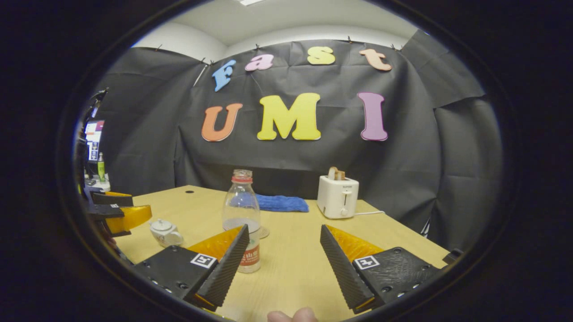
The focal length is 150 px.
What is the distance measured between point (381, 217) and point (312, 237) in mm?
311

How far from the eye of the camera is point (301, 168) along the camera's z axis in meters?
0.722

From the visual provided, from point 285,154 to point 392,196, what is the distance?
626 mm

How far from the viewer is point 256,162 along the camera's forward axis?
784mm

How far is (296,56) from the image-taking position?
0.803 metres

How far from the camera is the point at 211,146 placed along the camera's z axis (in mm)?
875

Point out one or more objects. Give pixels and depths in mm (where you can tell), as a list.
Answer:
- teapot (164, 233)
- white toaster (337, 196): 466 mm
- bottle (242, 215): 187 mm

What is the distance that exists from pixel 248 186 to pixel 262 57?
129.4 centimetres

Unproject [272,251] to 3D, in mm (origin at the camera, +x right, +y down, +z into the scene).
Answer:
(-36, 239, 286)

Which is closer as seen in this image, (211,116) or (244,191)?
(244,191)

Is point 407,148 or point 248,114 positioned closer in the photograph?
point 407,148

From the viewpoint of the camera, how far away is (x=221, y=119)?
88.4cm

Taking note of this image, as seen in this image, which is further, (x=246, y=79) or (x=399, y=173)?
(x=246, y=79)

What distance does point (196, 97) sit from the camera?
1.003 metres

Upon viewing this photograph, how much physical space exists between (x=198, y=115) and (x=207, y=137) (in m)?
0.289

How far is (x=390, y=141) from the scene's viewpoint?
22.86 inches

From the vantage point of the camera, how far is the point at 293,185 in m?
0.747

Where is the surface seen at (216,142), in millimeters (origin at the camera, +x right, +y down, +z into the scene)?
(-480, -168, 869)
